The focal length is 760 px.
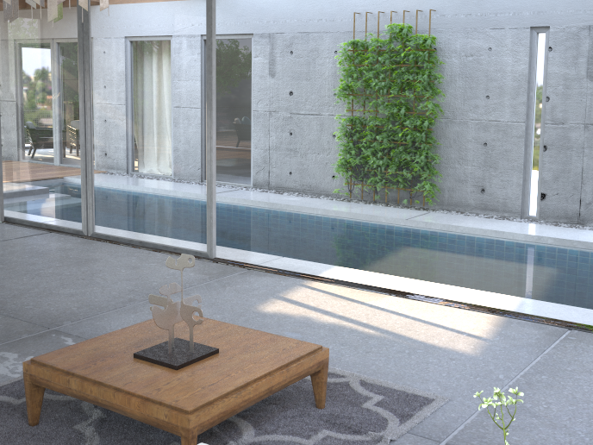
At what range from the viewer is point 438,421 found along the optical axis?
13.0 feet

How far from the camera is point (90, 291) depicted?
6.38m

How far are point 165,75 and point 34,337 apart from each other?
10.7 feet

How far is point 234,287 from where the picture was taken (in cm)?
653

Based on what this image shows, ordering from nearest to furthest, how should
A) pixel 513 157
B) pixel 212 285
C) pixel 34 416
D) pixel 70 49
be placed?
pixel 34 416 → pixel 212 285 → pixel 70 49 → pixel 513 157

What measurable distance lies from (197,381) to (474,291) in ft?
11.4

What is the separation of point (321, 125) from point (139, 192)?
4.20 m

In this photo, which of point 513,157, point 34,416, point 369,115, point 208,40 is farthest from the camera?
point 369,115

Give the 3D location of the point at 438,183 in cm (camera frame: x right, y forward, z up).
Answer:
(197, 1053, 54)

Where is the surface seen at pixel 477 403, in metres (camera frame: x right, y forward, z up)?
(0.99, 4.19, -0.99)

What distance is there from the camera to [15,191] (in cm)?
930

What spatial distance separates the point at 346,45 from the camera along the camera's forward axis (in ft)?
35.3

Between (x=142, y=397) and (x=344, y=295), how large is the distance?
3.07 metres

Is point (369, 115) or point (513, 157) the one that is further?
point (369, 115)

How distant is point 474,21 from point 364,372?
6.64 metres

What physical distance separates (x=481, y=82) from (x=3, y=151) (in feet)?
19.9

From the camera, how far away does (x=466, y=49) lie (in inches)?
394

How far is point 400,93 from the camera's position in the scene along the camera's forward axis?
10424 mm

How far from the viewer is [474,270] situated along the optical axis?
7.43 meters

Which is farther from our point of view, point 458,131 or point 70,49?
point 458,131

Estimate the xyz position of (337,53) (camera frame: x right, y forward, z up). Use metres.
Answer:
(0.61, 11.20, 2.51)

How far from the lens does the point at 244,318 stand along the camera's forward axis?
5.68 metres

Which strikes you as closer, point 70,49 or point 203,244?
point 203,244
